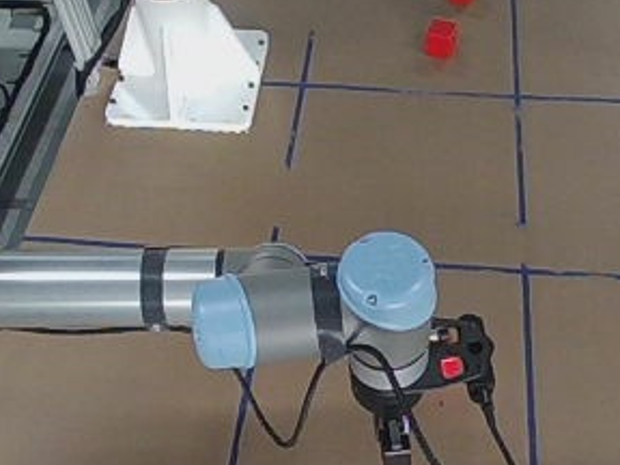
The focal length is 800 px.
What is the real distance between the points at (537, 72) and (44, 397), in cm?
103.2
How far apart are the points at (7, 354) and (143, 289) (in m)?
0.54
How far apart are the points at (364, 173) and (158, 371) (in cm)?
48.2
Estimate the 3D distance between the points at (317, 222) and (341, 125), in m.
0.23
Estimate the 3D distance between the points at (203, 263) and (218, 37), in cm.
77.9
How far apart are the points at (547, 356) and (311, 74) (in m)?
0.71
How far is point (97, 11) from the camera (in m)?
1.40
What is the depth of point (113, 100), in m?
1.45
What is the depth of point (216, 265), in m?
0.74
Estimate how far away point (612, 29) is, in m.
1.58
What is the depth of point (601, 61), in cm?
152.6
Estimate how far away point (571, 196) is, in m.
1.33
